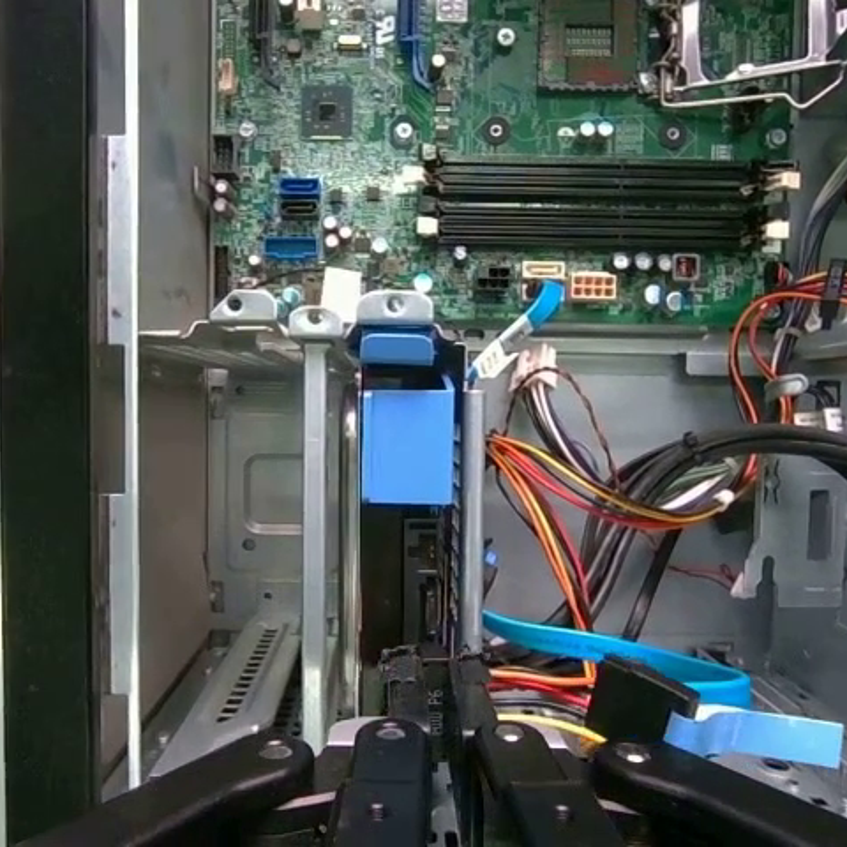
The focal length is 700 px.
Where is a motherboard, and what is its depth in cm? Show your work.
Position in the image: (463, 150)
Opposite edges: (214, 159), (784, 163)
Apparent span = sqrt((784 - 214)^2 + (163 - 159)^2) = 570 px
Real span: about 23.7 cm
Distance = focal length * real span / apparent span = 700 * 23.7 / 570 = 29.1 cm
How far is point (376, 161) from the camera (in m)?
0.299
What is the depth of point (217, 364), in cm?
28.0
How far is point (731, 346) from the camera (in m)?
0.287
